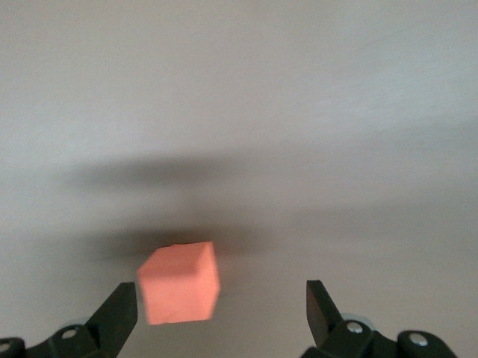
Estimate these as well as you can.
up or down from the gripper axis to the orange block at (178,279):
Down.
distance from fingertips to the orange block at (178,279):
10.0 centimeters.
